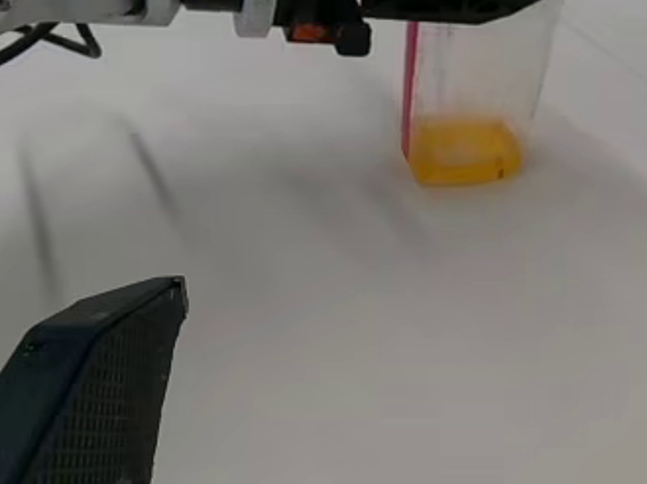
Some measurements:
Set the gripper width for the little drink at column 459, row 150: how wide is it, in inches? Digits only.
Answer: 1.3
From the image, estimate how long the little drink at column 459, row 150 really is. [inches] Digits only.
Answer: 2.0
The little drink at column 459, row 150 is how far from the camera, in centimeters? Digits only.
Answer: 35.0
